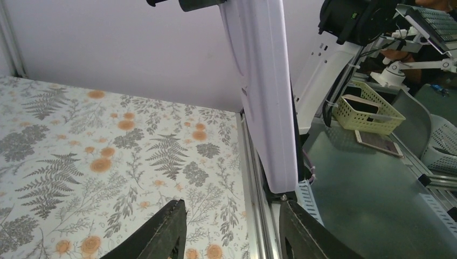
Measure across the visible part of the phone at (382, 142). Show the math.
Real span ≈ 15.7 cm
Opposite edges: (355, 133), (400, 149)
Span in the image = sqrt((400 - 355)^2 + (149 - 133)^2) = 48 px
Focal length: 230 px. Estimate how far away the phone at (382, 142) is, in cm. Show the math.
Depth = focal length * real span / span in the image = 230 * 15.7 / 48 = 75.2 cm
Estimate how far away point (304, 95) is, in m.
0.448
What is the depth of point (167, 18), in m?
0.659
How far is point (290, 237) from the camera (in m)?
0.079
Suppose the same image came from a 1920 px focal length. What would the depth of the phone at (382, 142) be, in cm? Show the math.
Depth = focal length * real span / span in the image = 1920 * 15.7 / 48 = 628.0 cm
